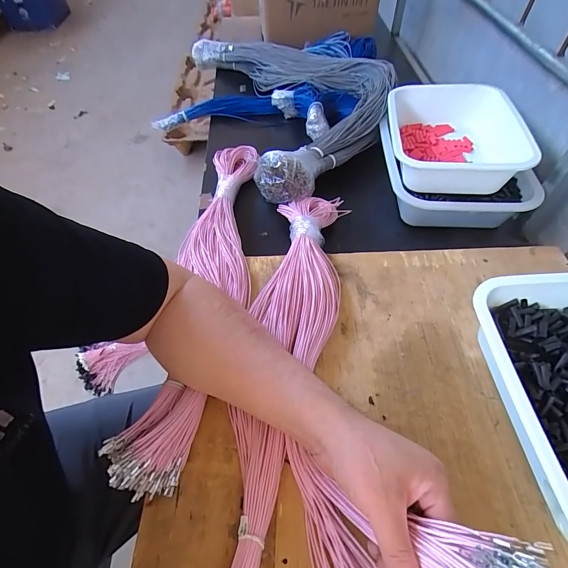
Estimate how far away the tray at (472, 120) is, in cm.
61.3
